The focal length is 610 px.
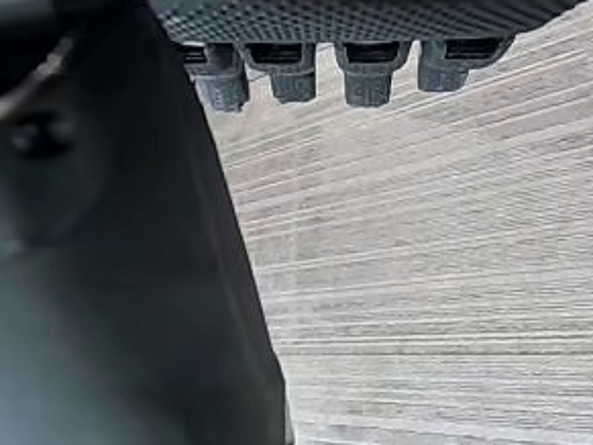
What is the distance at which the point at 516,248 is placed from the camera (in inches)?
28.82

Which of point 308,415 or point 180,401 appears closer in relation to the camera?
point 180,401

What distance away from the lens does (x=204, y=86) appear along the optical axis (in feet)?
0.385

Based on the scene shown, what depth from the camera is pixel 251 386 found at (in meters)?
0.067

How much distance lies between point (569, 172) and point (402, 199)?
24.0cm

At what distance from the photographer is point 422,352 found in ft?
2.639

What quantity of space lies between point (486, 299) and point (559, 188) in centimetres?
15.9

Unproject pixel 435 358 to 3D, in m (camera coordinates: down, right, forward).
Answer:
(0.175, 0.179, 0.789)

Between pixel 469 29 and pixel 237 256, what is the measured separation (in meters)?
0.048

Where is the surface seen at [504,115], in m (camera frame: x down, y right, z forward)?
(-0.137, 0.266, 0.774)

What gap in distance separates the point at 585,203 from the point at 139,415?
0.710 m

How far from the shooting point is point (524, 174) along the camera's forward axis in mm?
738

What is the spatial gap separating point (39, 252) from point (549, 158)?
29.40 inches

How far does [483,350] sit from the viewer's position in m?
0.740

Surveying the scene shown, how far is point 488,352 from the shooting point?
0.737m

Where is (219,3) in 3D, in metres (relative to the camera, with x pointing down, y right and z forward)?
(-0.026, -0.009, 0.073)

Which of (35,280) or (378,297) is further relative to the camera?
(378,297)

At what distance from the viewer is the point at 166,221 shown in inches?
2.22

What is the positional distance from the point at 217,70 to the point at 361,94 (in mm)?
35

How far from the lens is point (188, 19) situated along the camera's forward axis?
0.080 metres
